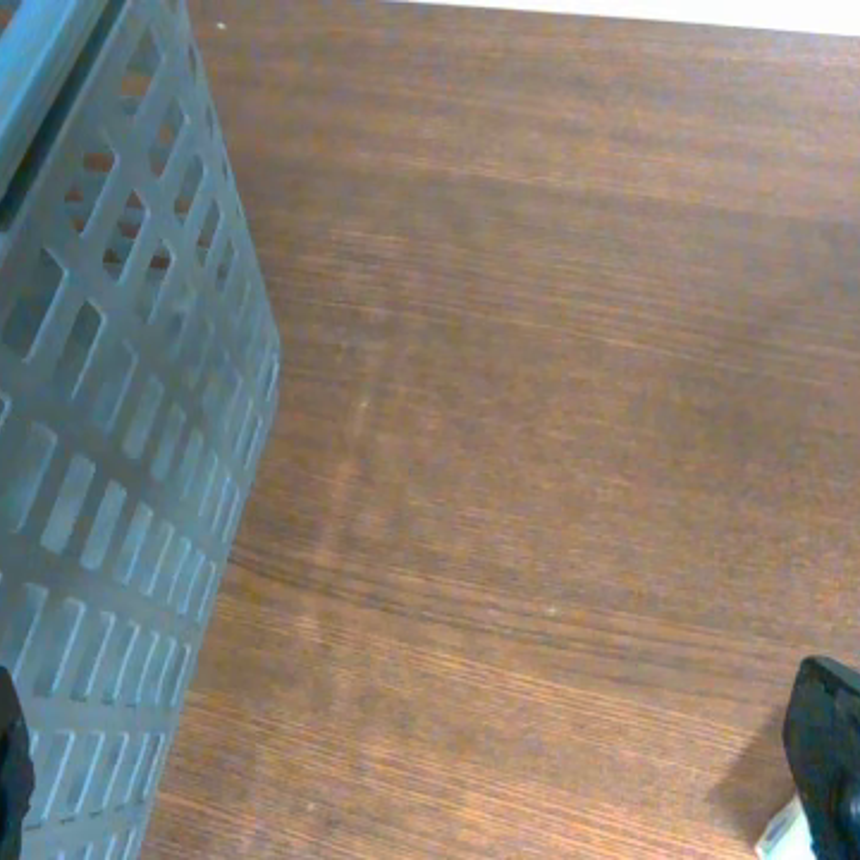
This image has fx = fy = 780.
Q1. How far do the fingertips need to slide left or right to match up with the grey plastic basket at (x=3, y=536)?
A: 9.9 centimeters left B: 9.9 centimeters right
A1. A

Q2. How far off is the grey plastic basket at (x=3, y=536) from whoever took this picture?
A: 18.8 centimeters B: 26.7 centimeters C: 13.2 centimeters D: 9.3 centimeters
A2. A

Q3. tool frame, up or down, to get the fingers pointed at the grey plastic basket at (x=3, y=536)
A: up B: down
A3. B

